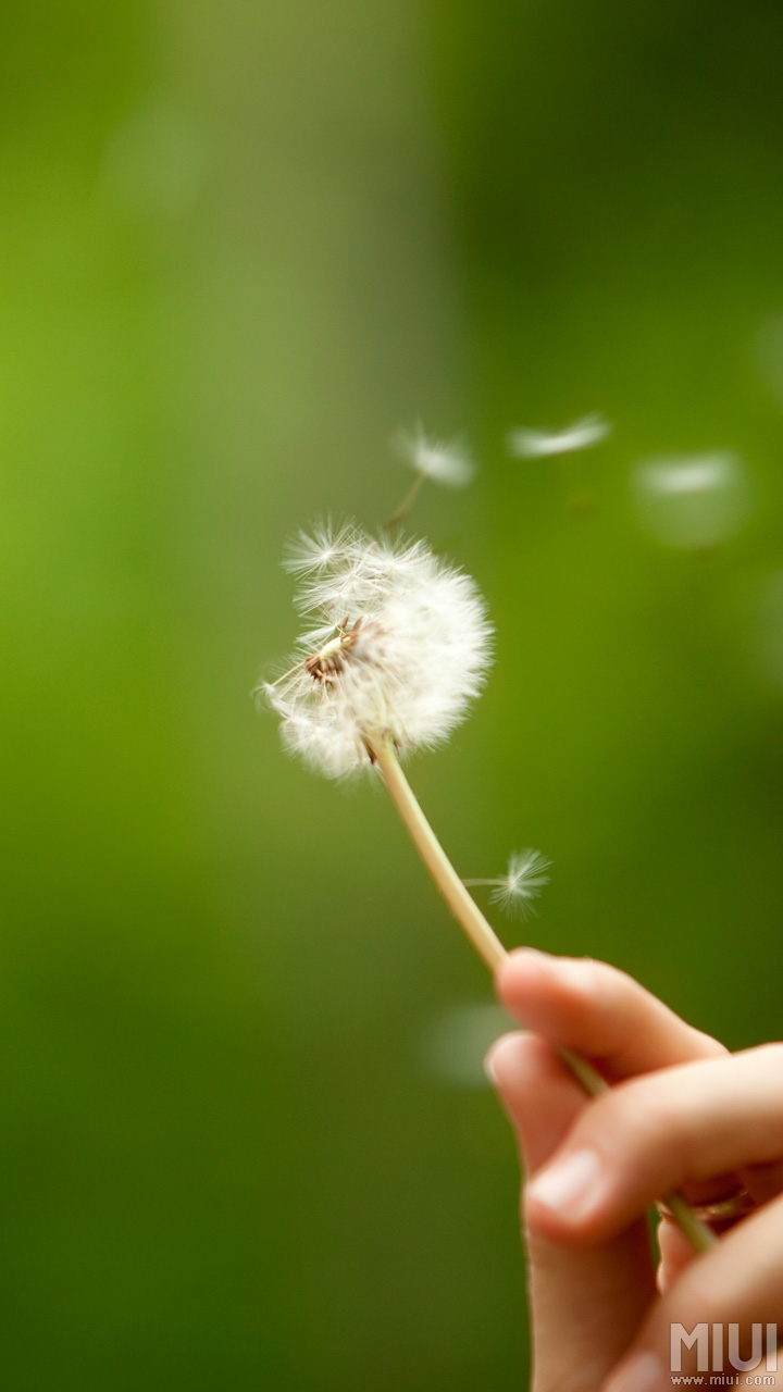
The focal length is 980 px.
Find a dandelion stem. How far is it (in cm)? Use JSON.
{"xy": [498, 949], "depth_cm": 15.9}
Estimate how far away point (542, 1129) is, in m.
0.160
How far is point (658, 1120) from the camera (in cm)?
15.0
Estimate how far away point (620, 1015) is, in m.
0.159
